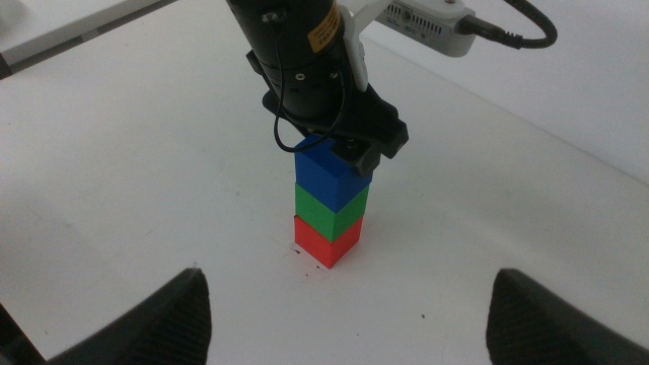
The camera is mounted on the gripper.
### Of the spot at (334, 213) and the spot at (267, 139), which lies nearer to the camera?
The spot at (334, 213)

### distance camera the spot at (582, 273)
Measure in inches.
20.0 inches

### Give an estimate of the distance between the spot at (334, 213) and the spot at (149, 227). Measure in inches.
8.9 inches

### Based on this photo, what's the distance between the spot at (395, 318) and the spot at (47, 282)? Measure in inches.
13.7 inches

